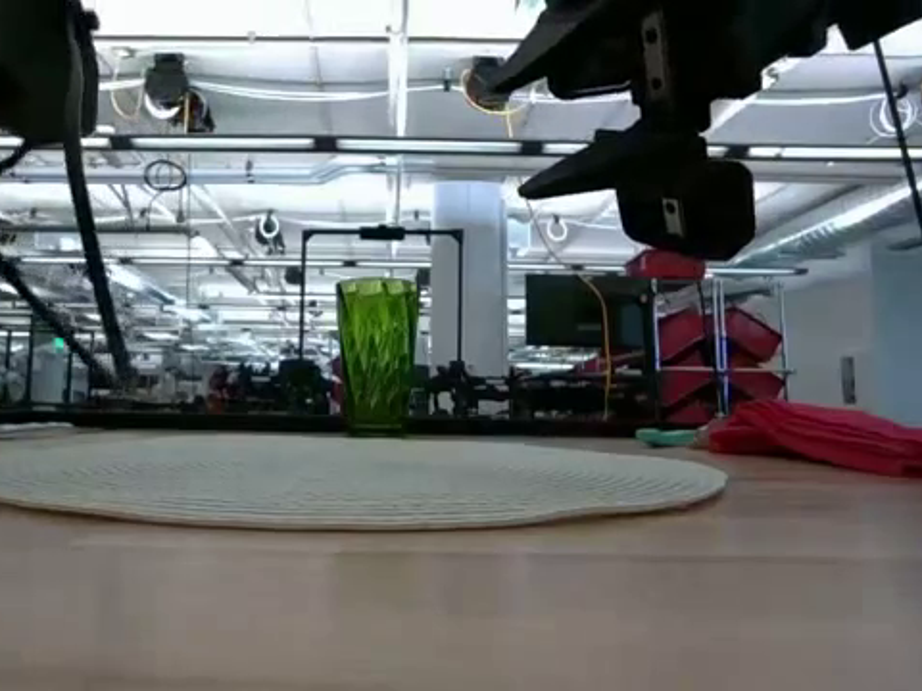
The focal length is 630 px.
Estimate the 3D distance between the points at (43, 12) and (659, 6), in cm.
25.9
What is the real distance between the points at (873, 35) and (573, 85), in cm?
13.9
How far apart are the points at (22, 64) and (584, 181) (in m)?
0.244
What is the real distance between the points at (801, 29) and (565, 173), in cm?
11.9
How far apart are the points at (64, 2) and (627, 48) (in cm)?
26.8
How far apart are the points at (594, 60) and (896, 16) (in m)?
0.134
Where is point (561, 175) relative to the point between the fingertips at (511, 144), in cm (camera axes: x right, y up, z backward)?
2.2, -1.0, -0.8
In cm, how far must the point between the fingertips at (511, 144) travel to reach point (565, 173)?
2.7
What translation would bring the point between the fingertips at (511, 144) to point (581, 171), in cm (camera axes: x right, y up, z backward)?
2.9, -0.9, -0.6
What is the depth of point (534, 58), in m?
0.232
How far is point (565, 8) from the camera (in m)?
0.246
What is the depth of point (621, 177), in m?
0.258
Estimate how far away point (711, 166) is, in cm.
28.8
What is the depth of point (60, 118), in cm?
29.0
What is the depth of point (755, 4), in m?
0.243
